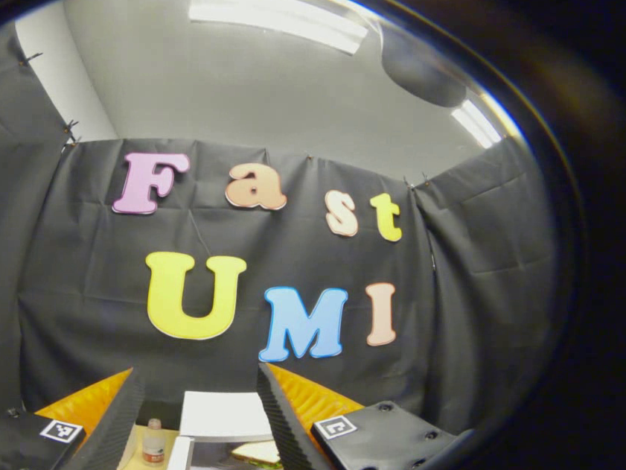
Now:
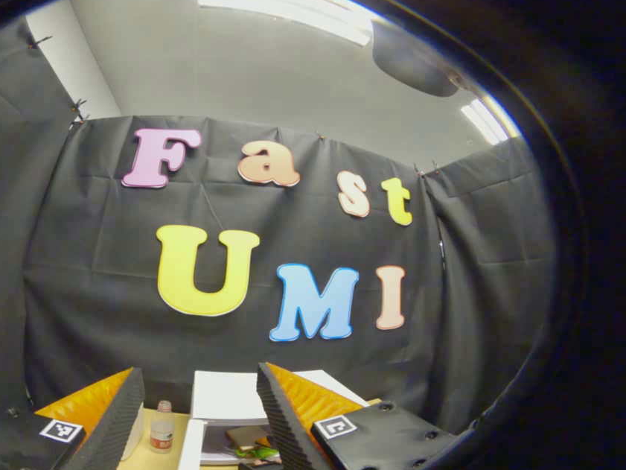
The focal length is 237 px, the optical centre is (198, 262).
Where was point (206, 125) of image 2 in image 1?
[195, 148]
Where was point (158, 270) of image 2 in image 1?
[147, 295]
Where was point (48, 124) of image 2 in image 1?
[41, 146]
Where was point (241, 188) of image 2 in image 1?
[228, 213]
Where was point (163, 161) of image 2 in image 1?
[152, 186]
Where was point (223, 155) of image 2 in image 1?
[211, 179]
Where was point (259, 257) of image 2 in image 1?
[246, 281]
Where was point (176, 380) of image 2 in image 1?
[166, 399]
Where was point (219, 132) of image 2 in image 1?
[208, 156]
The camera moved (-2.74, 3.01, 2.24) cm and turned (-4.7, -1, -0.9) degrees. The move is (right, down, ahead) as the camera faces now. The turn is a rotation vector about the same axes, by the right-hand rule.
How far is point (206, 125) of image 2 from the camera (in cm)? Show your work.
Same point in image 1: (195, 148)
Lens distortion: too large to triangulate
Estimated depth ≈ 95.2 cm
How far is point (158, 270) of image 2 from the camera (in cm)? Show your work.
Same point in image 1: (147, 295)
Lens distortion: small
Corrected for the turn = (147, 295) rotated by (4.7, 1, 0.9) degrees = (151, 275)
Disparity in x = 151 - 158 = -7 px, too small to triangulate
Estimated depth ≈ 78.1 cm
